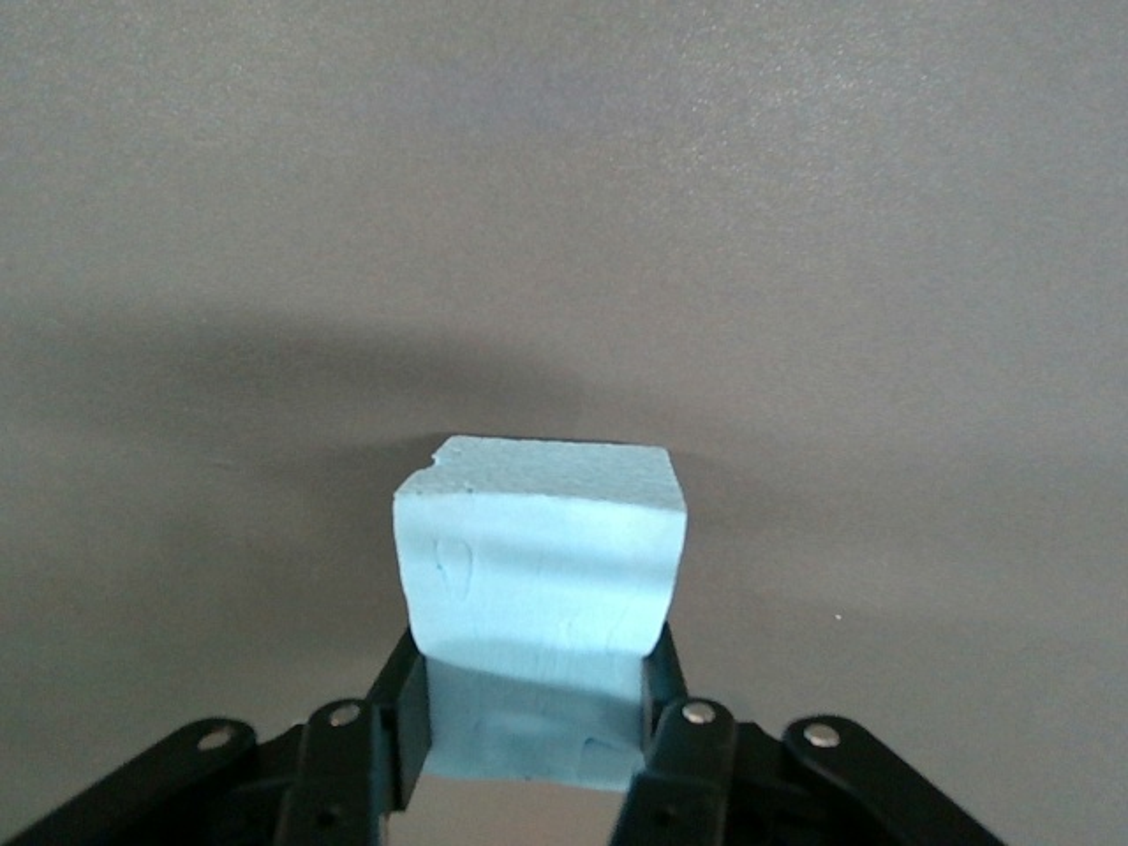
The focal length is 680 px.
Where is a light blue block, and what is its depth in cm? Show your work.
Position in the image: (538, 547)
Endpoints: (410, 605), (663, 618)
Size in the image = √((663 - 410)² + (618 - 605)²) = 253 px
Real size ≈ 5.1 cm
Depth = focal length · real size / size in the image = 680 · 5.1 / 253 = 13.7 cm
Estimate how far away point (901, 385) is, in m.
0.21
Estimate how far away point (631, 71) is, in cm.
18.0
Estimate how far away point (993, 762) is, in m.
0.25
